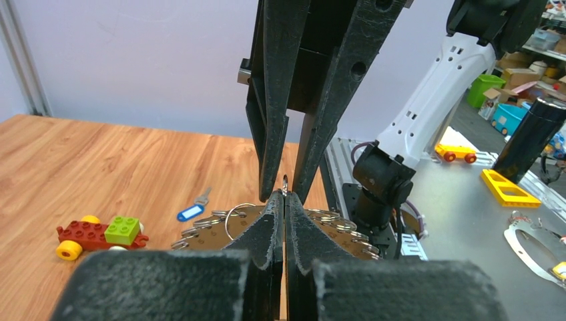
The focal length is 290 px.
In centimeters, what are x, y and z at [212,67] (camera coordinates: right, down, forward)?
(-18.1, -22.8, 69.0)

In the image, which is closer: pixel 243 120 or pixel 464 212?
pixel 464 212

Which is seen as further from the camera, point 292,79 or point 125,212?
point 125,212

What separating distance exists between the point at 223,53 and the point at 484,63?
0.519 meters

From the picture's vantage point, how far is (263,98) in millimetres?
178

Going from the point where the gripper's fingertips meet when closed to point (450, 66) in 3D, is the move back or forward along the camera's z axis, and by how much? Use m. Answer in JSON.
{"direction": "forward", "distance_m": 0.254}

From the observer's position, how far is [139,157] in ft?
1.958

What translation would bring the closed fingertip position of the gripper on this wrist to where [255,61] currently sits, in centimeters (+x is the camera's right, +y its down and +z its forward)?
(-1.9, -8.1, 3.1)

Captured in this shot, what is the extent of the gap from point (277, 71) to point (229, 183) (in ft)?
1.471

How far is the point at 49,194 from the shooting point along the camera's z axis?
1.564ft

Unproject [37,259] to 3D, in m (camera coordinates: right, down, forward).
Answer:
(-0.335, 0.129, 0.381)

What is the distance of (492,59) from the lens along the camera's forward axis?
39.1cm

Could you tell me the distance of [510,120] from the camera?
3.292 metres

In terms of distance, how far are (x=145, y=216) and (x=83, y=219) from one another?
0.084 metres

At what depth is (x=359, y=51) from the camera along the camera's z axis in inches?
5.68

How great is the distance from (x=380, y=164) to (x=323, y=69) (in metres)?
0.324

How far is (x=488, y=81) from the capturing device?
3.706 meters

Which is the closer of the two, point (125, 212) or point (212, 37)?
point (125, 212)

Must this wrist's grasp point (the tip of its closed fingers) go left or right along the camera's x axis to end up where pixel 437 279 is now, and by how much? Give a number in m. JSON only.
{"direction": "right", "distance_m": 0.019}

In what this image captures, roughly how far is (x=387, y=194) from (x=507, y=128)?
3737 millimetres

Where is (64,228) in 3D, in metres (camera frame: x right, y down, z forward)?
(-0.335, 0.097, 0.427)

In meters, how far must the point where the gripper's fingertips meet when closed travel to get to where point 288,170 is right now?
0.491

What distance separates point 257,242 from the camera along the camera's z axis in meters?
0.084

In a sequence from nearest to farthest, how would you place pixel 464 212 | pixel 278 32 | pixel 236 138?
pixel 278 32
pixel 464 212
pixel 236 138

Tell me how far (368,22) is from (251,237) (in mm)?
113

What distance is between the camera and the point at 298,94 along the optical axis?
0.163m

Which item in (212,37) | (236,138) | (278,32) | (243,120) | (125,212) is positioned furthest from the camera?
(243,120)
